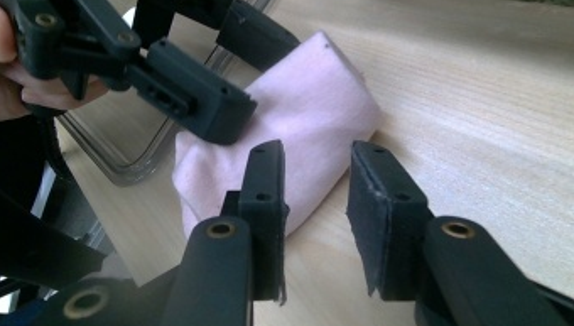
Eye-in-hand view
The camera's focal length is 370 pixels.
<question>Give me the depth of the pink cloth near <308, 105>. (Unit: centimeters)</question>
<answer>12.8 cm</answer>
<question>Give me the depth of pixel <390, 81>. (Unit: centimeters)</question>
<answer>15.7 cm</answer>
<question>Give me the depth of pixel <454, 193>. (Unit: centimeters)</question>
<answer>12.7 cm</answer>
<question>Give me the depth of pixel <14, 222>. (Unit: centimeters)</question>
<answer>40.9 cm</answer>
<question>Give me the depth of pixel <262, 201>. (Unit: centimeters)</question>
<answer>7.2 cm</answer>
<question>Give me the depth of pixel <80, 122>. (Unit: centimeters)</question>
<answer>29.4 cm</answer>
